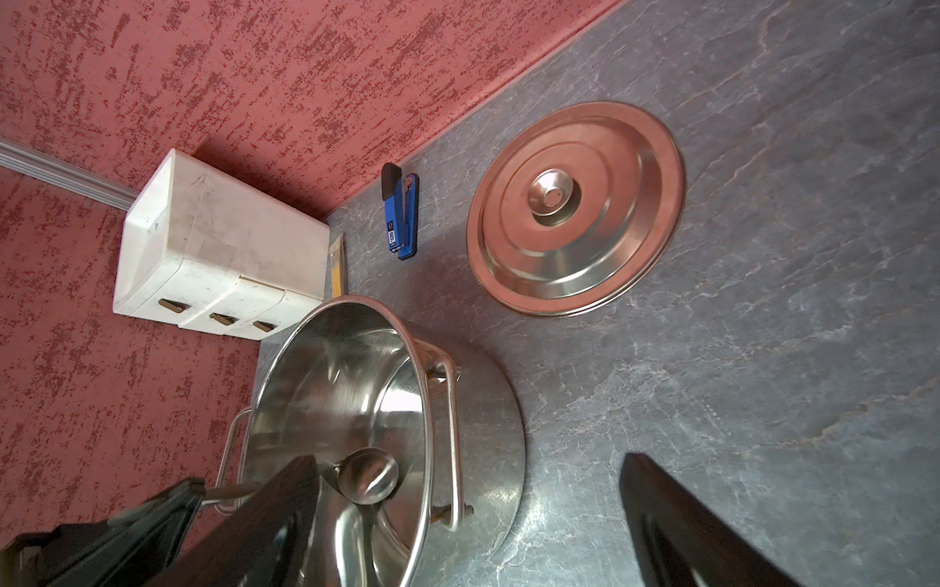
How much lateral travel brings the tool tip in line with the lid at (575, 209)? right 0.123 metres
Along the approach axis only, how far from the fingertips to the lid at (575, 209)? 0.309 metres
